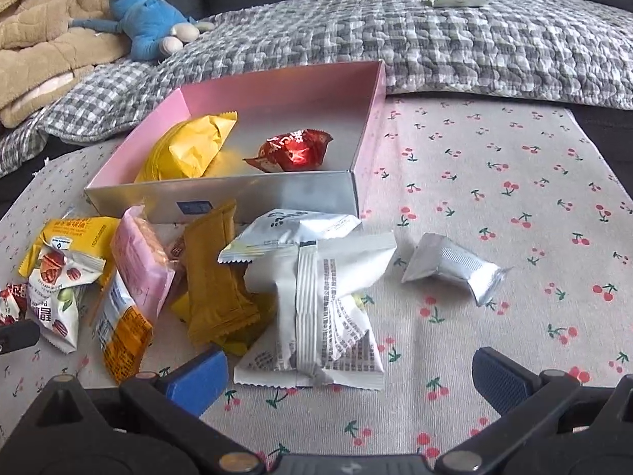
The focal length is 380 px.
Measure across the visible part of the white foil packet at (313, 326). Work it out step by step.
Real size: about 7.2 cm
Endpoints: (308, 385), (321, 240)
Size in pixels = sqrt((321 - 308)^2 + (385 - 240)^2) = 146 px
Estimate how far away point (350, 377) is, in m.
0.18
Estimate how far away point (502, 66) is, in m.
0.35
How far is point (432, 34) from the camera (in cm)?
36.5
